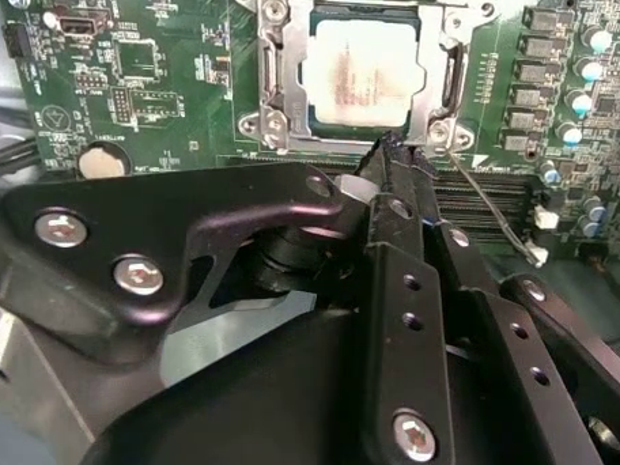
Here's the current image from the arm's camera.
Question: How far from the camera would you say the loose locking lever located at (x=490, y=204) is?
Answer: It's 24.5 centimeters away.

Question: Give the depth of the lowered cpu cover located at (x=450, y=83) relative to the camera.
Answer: Depth: 21.4 centimeters.

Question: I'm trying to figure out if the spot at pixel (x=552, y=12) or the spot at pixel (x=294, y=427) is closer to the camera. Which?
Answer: Going with the spot at pixel (x=294, y=427).

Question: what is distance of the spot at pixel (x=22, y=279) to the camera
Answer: The camera is 6.8 centimeters from the spot at pixel (x=22, y=279).

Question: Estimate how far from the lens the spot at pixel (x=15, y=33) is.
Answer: Looks like 21.9 centimeters.

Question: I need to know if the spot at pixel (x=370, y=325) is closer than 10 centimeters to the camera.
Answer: Yep.

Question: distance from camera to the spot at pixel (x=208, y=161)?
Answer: 24.9 centimeters, roughly.

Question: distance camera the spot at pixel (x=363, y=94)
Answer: 21.5 centimeters from the camera.

